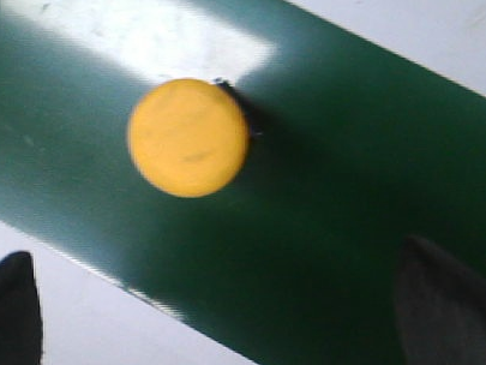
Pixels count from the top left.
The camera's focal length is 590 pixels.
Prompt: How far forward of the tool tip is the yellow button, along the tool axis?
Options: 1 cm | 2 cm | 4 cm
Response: 4 cm

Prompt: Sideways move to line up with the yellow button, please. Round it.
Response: 1 cm to the left

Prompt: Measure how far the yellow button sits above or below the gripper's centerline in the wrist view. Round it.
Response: 2 cm up

